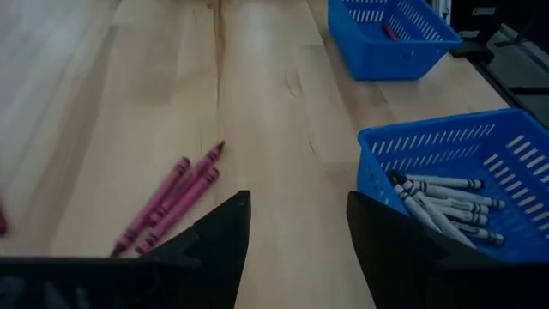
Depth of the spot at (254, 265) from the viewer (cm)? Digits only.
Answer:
19.0
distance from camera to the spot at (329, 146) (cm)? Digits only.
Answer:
26.0
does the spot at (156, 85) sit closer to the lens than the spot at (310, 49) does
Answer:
Yes.
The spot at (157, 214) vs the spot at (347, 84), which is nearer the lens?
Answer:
spot at (157, 214)
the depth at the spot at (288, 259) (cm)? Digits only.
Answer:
19.5
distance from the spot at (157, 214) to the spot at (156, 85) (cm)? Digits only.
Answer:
15.5
